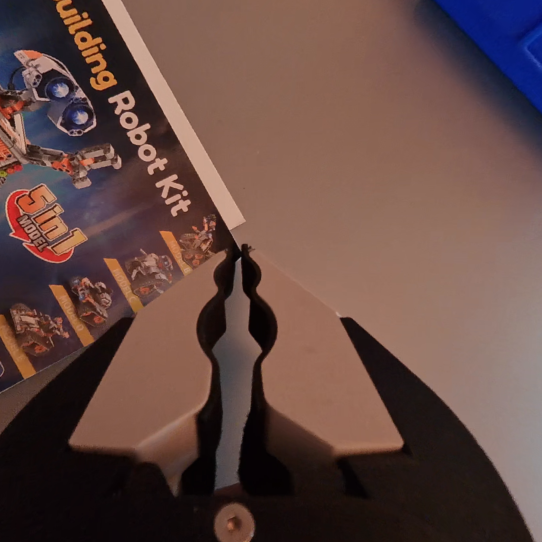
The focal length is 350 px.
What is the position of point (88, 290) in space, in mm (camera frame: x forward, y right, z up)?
(139, -77, -8)

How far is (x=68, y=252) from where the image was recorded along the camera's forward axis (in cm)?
13.8

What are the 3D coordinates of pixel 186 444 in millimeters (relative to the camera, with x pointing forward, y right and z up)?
(66, -17, -35)

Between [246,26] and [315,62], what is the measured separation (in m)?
0.04

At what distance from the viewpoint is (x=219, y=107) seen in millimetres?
171

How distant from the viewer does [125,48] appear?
159 millimetres

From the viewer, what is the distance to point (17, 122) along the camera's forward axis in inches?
5.46

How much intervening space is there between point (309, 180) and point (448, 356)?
0.387 feet

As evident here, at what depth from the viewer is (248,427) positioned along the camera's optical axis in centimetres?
15.2

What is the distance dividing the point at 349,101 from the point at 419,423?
0.17 meters

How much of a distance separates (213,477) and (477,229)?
191mm

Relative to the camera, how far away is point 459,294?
0.20 meters

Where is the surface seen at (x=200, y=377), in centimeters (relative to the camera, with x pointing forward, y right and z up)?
(7.5, -1.6, -2.4)

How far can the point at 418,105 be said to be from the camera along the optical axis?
209 mm

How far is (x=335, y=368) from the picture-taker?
8.0cm

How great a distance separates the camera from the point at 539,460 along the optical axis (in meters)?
0.20
